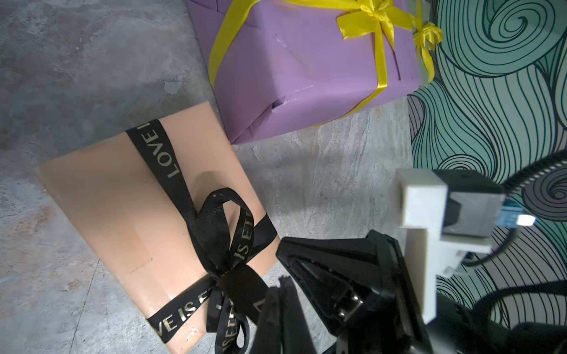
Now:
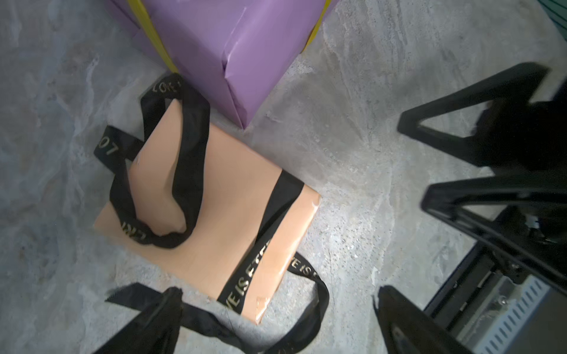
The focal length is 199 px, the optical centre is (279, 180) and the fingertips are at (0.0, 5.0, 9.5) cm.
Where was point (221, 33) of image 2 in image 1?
[290, 84]
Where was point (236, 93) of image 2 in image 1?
[263, 123]
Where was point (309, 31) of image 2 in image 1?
[318, 123]
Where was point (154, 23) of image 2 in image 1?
[243, 29]
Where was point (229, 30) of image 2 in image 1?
[296, 88]
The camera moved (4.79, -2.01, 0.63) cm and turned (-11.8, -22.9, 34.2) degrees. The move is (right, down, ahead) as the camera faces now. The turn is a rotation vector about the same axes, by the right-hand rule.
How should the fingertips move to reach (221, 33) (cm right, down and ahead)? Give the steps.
Same point in image 1: (290, 84)
Lens distortion: small
With the camera's turn undone = (290, 84) rotated by (11.8, 22.9, -34.2) degrees = (294, 10)
Disparity in x = 294 - 221 = 73 px
Pixels from centre = 294 - 279 = 15 px
Depth = (focal length * move right - pixels from centre * move ahead) / disparity = (199 * 4.79 - 15 * 0.63) / 73 = (953.21 - 9.45) / 73 = 943.76 / 73 = 12.9 cm
Right of the camera ~ -3.8 cm
Down from the camera ~ -9.0 cm
From the fingertips = (right, down, depth) - fingertips = (-3.8, -9.0, 12.9) - (0.0, 5.0, 9.5) = (-3.8, -14.0, 3.4) cm
Is that point where the fingertips would close? no
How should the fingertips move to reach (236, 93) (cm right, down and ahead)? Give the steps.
Same point in image 1: (263, 123)
Lens distortion: small
With the camera's turn undone = (263, 123) rotated by (11.8, 22.9, -34.2) degrees = (296, 73)
Disparity in x = 296 - 236 = 60 px
Pixels from centre = 296 - 279 = 17 px
Depth = (focal length * move right - pixels from centre * move ahead) / disparity = (199 * 4.79 - 17 * 0.63) / 60 = (953.21 - 10.71) / 60 = 942.5 / 60 = 15.7 cm
Right of the camera ~ -3.4 cm
Down from the camera ~ -6.5 cm
From the fingertips = (right, down, depth) - fingertips = (-3.4, -6.5, 15.7) - (0.0, 5.0, 9.5) = (-3.4, -11.5, 6.2) cm
Is that point where the fingertips would close? no
